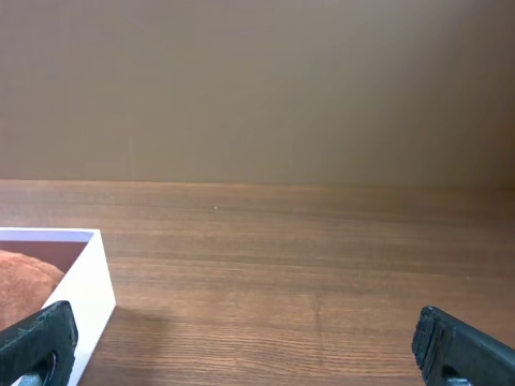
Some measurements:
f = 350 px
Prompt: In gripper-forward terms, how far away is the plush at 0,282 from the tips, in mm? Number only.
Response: 140

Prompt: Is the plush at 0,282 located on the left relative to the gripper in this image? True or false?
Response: True

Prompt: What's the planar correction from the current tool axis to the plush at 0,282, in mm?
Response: left 194; down 103

